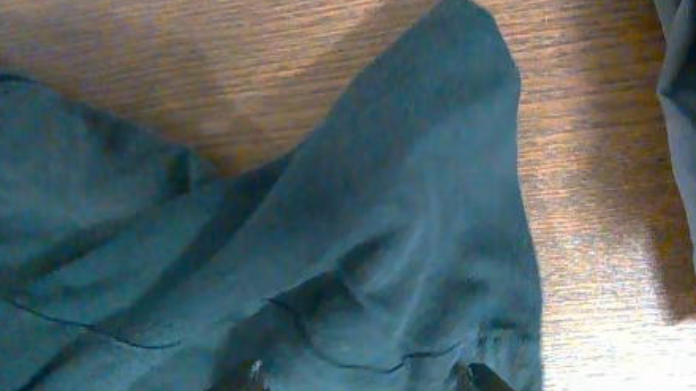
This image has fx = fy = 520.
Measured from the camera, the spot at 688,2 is 14.7 centimetres away.
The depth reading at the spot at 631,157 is 18.1 centimetres.
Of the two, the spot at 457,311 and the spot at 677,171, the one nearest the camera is the spot at 677,171.
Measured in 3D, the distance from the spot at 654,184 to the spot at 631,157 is 1.2 centimetres.
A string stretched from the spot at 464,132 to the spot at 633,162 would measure 6.3 centimetres.
